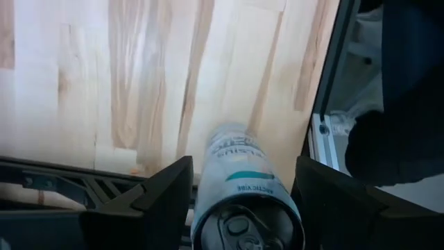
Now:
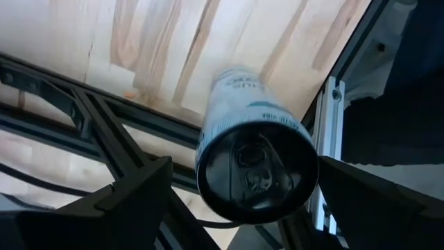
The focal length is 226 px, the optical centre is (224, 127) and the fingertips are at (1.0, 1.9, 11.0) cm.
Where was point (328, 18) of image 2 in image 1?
[296, 65]
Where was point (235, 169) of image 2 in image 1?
[226, 239]
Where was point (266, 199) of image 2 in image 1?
out of view
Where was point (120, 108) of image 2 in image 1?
[126, 186]
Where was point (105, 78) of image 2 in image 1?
[111, 161]
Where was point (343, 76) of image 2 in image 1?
[326, 110]
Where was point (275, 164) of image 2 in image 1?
[262, 230]
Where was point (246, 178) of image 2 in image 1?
[238, 245]
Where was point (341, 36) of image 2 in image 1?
[313, 76]
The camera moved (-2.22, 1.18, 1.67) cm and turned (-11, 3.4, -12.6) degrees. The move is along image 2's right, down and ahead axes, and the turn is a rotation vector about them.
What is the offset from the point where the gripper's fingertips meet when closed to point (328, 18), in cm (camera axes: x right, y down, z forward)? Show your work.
In image 1: (296, 65)
Lens distortion: small
Corrected for the turn = (296, 65) rotated by (11, -3.4, 12.6) degrees = (303, 34)
Disparity in x = 303 - 328 = -25 px
Pixels from centre = 303 - 224 = 79 px
Depth = (focal length * move right - pixels from centre * move ahead) / disparity = (226 * (-2.22) - 79 * 1.67) / (-25) = (-501.72 - 131.93) / (-25) = -633.65 / (-25) = 25.3 cm
Right of the camera ≈ 11.9 cm
Down from the camera ≈ -12.4 cm
From the fingertips = (right, down, depth) - fingertips = (11.9, -12.4, 25.3) - (1.0, 1.9, 11.0) = (10.9, -14.3, 14.3) cm
Is that point where the fingertips would close? no
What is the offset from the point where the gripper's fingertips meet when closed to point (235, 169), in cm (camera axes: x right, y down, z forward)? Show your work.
In image 1: (226, 239)
Lens distortion: small
Corrected for the turn = (226, 239) rotated by (11, -3.4, 12.6) degrees = (195, 186)
Disparity in x = 195 - 235 = -40 px
Pixels from centre = 195 - 224 = -29 px
Depth = (focal length * move right - pixels from centre * move ahead) / disparity = (226 * (-2.22) - (-29) * 1.67) / (-40) = (-501.72 - (-48.43)) / (-40) = -453.29 / (-40) = 11.3 cm
Right of the camera = (x - centre x) * depth / focal length = (235 - 224) * 11.3 / 226 = 0.6 cm
Down from the camera = (y - centre y) * depth / focal length = (169 - 127) * 11.3 / 226 = 2.1 cm
From the fingertips = (right, down, depth) - fingertips = (0.6, 2.1, 11.3) - (1.0, 1.9, 11.0) = (-0.4, 0.2, 0.3) cm
Is that point where the fingertips would close? yes
